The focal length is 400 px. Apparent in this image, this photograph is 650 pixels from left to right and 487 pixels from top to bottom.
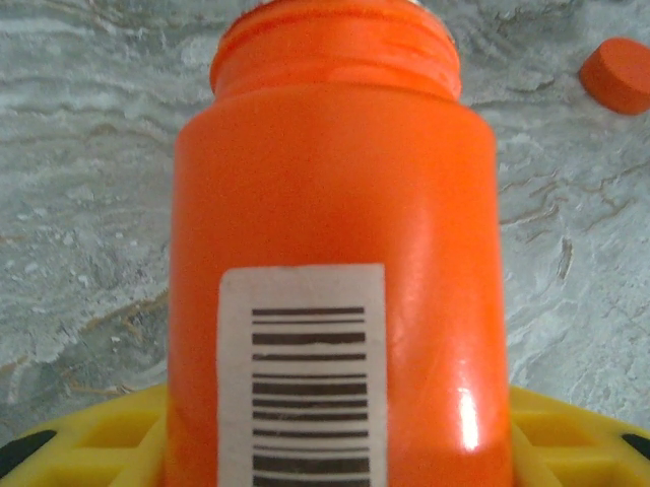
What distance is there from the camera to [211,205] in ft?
0.190

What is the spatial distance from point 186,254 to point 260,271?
1.5 centimetres

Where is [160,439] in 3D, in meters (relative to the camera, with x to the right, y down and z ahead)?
(-0.027, 0.031, 0.063)

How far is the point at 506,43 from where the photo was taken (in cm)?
26.5

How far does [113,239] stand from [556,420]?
0.516ft

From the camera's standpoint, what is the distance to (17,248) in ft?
0.490

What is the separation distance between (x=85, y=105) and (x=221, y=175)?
0.552 ft

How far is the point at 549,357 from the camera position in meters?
0.169

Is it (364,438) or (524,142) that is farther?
(524,142)

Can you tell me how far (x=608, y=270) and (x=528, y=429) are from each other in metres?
0.166

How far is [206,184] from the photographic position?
0.059 metres

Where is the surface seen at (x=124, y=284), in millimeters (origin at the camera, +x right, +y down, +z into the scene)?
(-78, 15, 151)

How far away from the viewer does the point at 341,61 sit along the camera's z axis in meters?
0.058

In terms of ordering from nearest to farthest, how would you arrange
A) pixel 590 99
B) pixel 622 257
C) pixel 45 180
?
pixel 45 180 < pixel 622 257 < pixel 590 99

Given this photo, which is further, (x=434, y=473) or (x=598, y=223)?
(x=598, y=223)

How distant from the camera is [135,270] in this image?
15.4 cm

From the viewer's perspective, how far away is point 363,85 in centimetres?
5.6

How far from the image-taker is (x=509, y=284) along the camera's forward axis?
182 millimetres

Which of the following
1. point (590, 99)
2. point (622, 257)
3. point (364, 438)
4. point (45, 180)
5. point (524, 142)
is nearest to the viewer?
point (364, 438)

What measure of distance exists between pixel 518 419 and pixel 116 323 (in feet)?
0.440

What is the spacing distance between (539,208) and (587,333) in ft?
0.214

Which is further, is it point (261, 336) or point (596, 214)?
point (596, 214)

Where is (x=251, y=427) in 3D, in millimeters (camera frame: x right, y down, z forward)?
(-10, 24, 51)
